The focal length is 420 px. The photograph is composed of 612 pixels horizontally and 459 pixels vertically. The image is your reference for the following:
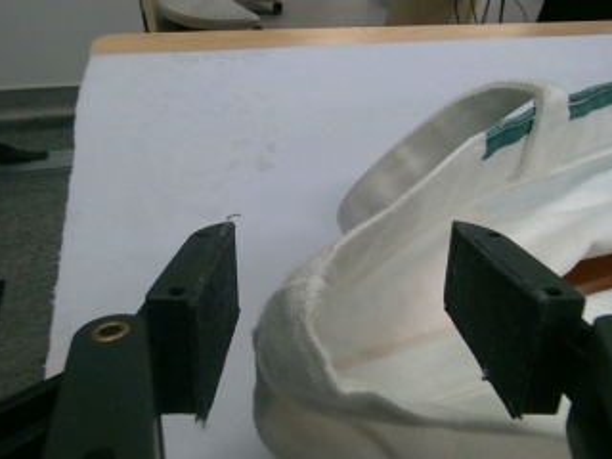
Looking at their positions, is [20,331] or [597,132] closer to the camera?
[597,132]

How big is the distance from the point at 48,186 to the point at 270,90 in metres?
0.99

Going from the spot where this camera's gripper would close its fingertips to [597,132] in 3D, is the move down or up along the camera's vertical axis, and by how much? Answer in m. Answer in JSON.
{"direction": "up", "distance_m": 0.045}

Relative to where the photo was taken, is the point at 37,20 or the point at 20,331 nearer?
the point at 20,331

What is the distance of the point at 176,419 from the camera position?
16.2cm

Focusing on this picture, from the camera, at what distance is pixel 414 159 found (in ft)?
0.52

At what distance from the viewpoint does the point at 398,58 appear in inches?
16.14

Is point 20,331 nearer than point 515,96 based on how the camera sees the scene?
No

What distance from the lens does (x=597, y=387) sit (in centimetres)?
5.9

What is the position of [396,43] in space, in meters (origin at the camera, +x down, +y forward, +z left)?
(-0.198, 0.438, -0.096)

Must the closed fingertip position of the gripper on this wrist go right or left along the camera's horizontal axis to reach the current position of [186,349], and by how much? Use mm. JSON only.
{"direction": "left", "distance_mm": 29}

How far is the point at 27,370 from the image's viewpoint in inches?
29.76

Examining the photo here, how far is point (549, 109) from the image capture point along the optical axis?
0.13 metres

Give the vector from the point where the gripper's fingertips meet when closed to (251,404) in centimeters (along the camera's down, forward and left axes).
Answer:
(6.5, 5.6, 3.0)

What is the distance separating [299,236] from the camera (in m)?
0.24

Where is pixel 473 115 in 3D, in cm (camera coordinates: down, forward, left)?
(-3.9, 14.4, -5.8)

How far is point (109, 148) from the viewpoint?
273 mm

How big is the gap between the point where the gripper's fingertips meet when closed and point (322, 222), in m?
0.13

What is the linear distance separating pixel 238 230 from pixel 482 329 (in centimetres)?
17.1

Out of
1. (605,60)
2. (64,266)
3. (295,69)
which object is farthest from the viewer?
(605,60)

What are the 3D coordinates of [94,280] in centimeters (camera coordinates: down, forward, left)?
(2.5, 20.3, 10.5)

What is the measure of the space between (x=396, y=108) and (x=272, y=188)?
146 mm

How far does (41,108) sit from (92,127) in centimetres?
122.6

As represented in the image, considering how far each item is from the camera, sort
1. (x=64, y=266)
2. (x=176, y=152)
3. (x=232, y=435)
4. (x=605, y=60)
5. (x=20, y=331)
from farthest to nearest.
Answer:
(x=20, y=331) → (x=605, y=60) → (x=176, y=152) → (x=64, y=266) → (x=232, y=435)

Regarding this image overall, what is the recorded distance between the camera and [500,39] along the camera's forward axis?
473 millimetres

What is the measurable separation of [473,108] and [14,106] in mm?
1484

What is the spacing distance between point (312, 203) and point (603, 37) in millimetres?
492
